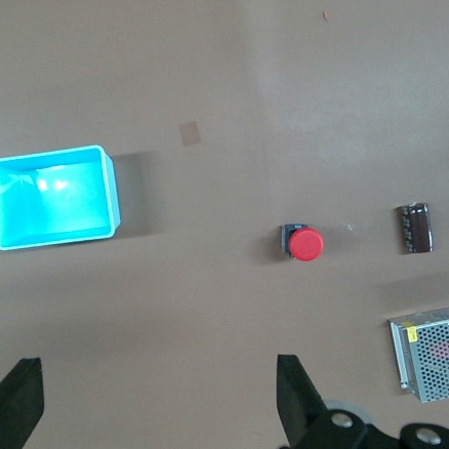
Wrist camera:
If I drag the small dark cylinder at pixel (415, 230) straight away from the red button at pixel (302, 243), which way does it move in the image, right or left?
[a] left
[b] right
b
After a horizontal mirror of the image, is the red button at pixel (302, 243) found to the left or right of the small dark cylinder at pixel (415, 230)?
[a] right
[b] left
a
